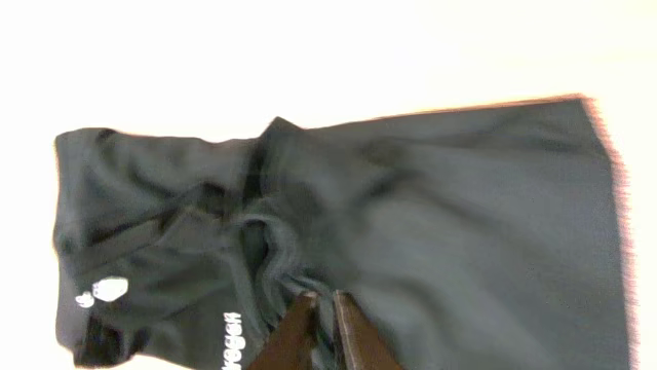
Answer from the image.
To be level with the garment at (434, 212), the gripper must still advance 0.089 meters.
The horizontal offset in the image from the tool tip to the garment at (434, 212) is 0.060 meters right.
